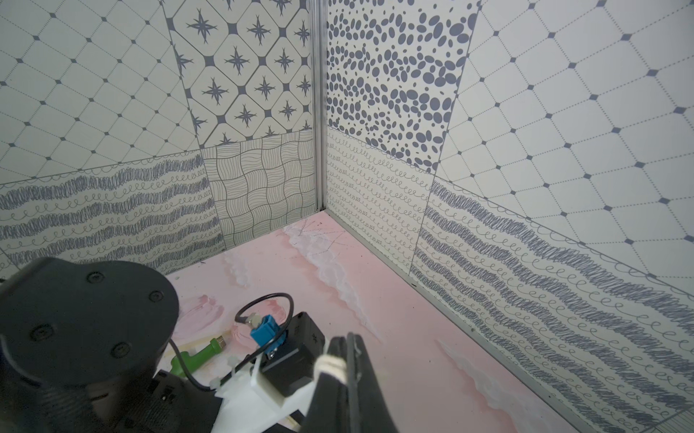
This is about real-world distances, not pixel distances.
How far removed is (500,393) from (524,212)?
30.1 cm

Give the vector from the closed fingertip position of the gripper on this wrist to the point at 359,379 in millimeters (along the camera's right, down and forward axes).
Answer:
(4, -5, -25)

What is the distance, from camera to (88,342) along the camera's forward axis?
0.102 meters

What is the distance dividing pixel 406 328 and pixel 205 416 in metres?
0.433

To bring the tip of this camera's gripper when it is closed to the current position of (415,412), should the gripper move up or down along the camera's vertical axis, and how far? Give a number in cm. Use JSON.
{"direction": "down", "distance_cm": 26.0}

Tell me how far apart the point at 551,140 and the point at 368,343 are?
44.1 cm

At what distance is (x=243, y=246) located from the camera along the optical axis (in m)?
0.690

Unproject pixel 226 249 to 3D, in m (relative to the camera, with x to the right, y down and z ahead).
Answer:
(-0.358, 0.110, 0.741)

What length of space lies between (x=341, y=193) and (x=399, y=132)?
30.3 centimetres

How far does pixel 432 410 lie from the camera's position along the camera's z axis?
1.321 ft

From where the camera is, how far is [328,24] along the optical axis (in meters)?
0.604

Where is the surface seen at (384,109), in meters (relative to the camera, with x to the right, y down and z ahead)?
(0.091, -0.215, 0.549)

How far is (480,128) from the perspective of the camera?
40.3cm

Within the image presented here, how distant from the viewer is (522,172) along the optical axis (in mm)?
374

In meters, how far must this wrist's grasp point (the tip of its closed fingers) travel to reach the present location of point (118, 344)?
0.101

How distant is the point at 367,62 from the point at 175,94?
414 millimetres

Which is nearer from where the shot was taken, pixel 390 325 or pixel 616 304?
pixel 616 304

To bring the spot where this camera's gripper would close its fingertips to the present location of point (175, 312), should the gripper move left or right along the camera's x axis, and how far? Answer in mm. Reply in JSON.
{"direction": "left", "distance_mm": 90}

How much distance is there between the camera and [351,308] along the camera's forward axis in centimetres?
54.9

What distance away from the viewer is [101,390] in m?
0.099

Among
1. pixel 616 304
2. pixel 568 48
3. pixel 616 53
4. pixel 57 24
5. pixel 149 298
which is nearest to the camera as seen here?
pixel 149 298

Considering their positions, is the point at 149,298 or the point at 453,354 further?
the point at 453,354

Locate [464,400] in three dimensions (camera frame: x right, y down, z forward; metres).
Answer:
(0.207, 0.303, 0.416)

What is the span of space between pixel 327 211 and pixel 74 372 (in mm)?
783

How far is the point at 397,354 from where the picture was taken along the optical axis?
1.550ft

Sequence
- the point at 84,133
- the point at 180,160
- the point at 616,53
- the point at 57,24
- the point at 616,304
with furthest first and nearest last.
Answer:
the point at 180,160 > the point at 84,133 > the point at 57,24 > the point at 616,304 > the point at 616,53

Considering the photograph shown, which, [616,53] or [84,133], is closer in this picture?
[616,53]
